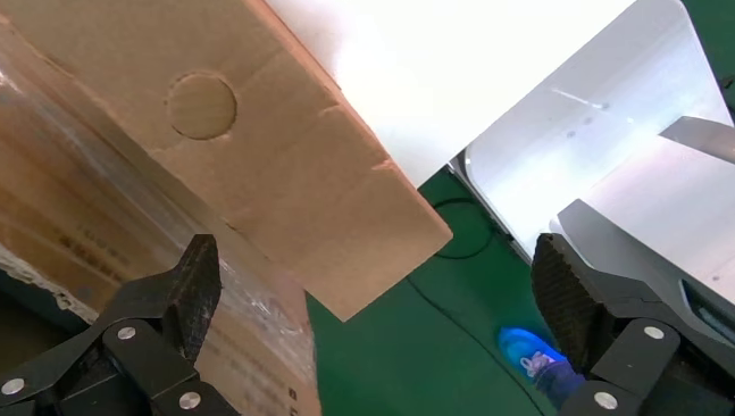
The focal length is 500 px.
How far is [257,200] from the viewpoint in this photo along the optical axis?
0.141 m

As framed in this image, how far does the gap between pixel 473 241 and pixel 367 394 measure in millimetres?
541

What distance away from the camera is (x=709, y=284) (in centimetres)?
62.9

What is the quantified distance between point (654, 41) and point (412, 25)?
0.604 meters

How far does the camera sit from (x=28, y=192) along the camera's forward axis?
208mm

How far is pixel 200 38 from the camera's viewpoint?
0.386 feet

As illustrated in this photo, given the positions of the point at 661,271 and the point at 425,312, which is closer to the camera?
the point at 661,271

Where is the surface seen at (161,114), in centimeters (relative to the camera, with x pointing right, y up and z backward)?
(-5.3, 2.4, -12.4)

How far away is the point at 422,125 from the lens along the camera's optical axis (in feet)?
1.350

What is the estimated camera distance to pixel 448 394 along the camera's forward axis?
149.4cm

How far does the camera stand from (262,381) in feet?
0.914

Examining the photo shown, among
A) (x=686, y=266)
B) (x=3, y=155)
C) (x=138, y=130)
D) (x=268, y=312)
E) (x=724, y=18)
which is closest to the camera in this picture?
(x=138, y=130)

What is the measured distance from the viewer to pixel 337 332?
126.8 cm

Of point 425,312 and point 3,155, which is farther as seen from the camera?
point 425,312

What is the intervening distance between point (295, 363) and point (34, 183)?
190 millimetres

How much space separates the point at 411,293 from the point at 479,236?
8.82 inches

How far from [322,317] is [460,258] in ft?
1.250

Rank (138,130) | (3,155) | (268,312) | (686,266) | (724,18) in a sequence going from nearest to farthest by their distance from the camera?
(138,130), (3,155), (268,312), (686,266), (724,18)

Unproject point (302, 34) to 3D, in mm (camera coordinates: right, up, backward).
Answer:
(-47, 124, -355)

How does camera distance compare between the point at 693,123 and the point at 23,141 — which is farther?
the point at 693,123

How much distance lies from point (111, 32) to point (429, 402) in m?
1.536

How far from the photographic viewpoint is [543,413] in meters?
1.652

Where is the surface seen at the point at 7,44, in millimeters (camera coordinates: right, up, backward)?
(-205, 93, -269)
